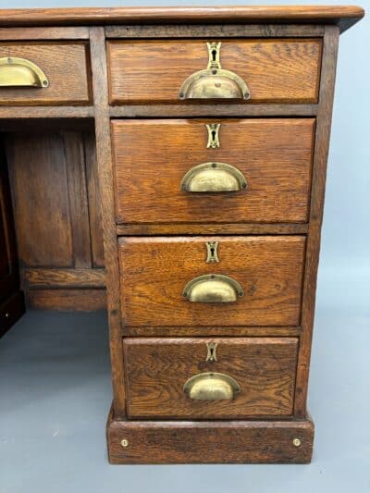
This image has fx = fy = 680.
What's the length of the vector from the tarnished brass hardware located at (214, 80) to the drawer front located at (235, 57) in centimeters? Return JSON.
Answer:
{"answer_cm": 4.8}
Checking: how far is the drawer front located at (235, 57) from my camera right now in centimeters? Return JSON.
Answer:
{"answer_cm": 101.6}
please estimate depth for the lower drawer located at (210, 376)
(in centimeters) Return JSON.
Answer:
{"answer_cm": 115.0}
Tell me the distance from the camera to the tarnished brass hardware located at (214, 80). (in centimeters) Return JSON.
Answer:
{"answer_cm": 101.1}
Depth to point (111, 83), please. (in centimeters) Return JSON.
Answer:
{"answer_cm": 102.8}
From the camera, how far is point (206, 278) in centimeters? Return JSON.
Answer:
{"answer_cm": 110.2}
